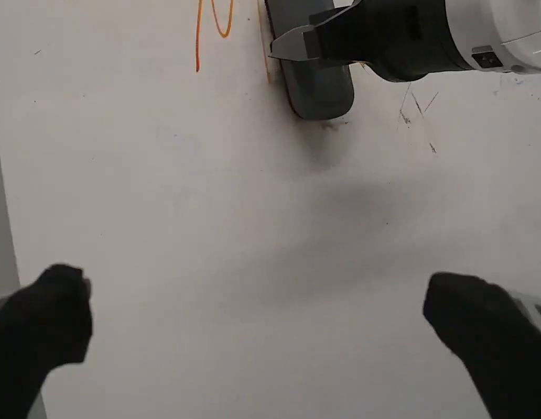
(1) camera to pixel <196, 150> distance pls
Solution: 39.5 cm
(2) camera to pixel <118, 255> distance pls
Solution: 37.3 cm
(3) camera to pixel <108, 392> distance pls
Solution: 37.6 cm
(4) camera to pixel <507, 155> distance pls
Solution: 56.0 cm
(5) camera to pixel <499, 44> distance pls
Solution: 25.1 cm
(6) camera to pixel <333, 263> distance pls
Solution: 46.2 cm
